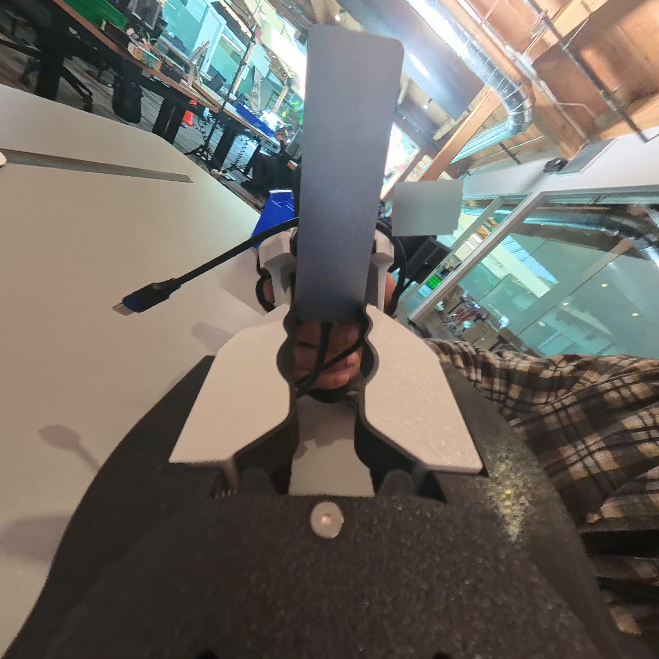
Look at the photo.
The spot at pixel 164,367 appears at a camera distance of 0.2 meters.
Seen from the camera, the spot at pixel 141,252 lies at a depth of 0.3 meters.
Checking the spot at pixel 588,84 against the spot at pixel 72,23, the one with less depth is the spot at pixel 72,23.
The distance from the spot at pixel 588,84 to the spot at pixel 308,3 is 4.7 meters.
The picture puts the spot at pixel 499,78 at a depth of 2.9 meters.
